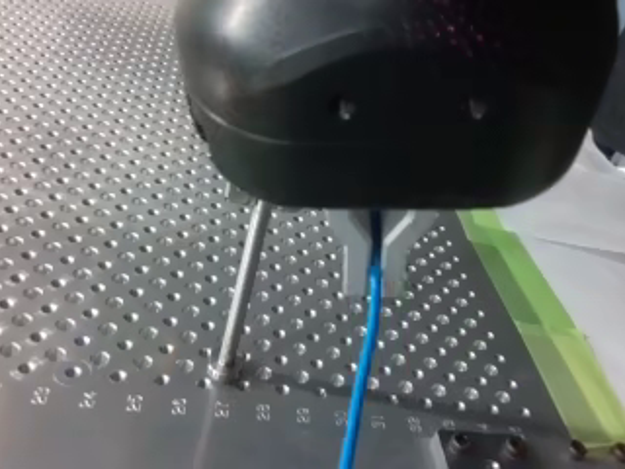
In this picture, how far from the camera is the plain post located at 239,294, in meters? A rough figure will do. 0.27 m
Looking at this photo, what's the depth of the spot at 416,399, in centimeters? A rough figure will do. 32 cm
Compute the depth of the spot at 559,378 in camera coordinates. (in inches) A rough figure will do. 14 in
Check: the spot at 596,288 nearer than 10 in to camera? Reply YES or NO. NO
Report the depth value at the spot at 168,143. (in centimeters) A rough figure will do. 48 cm
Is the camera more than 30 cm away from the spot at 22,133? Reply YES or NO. YES
